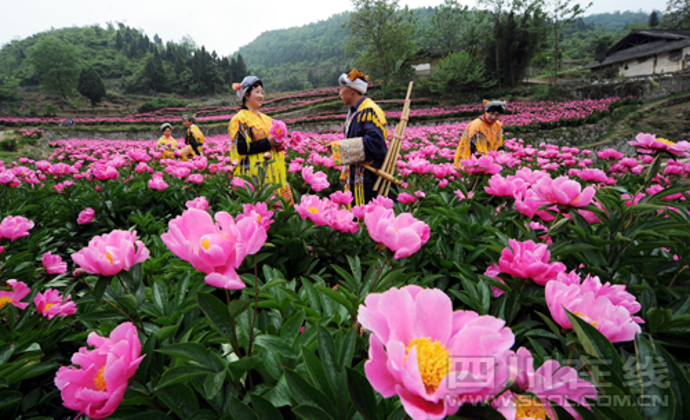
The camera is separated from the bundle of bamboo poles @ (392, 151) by 115 inches.
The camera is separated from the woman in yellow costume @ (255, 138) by 121 inches.
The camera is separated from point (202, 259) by 38 inches.
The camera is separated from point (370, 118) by 116 inches.
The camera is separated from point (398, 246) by 45 inches.
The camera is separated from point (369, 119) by 116 inches.
